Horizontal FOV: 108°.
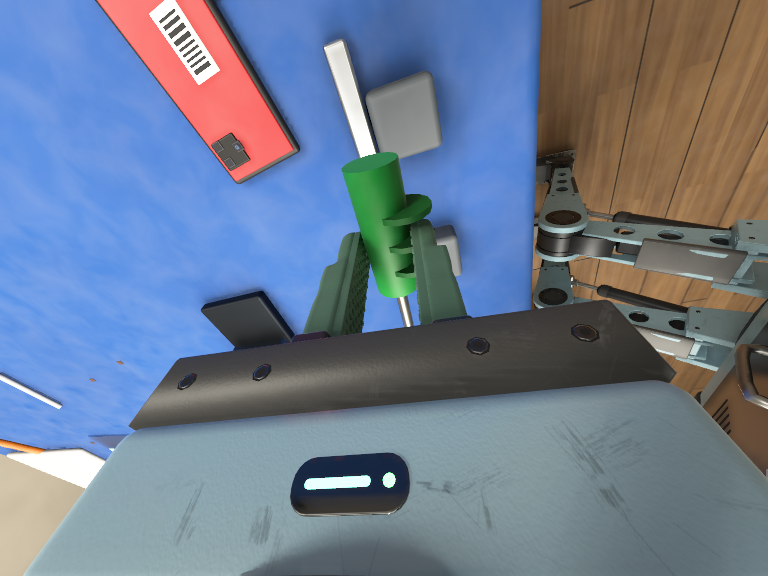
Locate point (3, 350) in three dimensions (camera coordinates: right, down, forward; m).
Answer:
(-0.607, 0.100, 0.443)

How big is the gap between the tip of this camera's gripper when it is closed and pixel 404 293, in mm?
29

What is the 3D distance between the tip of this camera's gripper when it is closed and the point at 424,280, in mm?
55

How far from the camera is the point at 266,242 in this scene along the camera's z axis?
309 millimetres

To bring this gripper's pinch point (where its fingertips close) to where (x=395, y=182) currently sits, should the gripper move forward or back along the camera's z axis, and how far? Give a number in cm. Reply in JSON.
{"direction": "back", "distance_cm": 3.0}

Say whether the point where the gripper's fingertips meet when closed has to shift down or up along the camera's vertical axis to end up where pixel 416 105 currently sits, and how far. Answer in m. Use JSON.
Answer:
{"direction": "up", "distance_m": 0.107}

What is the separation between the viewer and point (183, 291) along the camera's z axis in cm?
35.6

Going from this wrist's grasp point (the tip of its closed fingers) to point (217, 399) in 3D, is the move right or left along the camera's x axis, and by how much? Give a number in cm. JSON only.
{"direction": "left", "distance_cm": 4.1}

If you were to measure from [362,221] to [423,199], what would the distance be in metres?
0.03

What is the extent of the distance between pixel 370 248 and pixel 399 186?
3.3 centimetres

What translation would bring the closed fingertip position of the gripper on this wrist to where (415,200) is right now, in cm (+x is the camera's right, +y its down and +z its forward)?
(1.2, -1.8, -1.6)

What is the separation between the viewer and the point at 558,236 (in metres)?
0.59

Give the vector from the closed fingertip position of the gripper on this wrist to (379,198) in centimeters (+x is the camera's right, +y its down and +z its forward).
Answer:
(-0.5, -1.4, -3.0)

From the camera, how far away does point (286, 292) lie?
353 mm

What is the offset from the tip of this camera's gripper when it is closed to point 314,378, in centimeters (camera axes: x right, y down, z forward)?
(-1.8, 4.5, -8.9)

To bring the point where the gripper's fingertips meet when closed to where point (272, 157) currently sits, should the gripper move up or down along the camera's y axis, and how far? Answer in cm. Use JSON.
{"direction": "up", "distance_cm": 9.0}

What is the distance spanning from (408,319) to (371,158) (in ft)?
0.32

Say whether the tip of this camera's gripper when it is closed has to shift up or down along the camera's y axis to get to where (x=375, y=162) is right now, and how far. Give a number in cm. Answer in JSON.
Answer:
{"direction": "up", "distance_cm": 3.0}

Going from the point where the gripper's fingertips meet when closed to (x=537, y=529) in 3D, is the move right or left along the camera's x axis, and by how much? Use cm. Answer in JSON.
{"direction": "right", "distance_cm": 1.6}

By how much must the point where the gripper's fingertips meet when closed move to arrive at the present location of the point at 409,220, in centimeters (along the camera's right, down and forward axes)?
(0.8, -0.5, -2.8)
